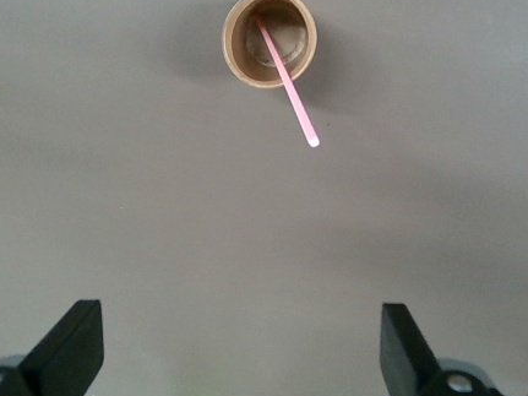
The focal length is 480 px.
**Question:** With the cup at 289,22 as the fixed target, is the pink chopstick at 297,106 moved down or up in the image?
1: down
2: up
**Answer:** 2: up

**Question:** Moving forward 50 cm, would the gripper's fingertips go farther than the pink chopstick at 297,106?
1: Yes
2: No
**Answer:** 1: Yes

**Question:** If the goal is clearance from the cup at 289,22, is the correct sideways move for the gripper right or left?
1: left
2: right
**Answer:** 1: left

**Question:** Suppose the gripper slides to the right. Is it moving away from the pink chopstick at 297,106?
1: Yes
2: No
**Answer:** 2: No

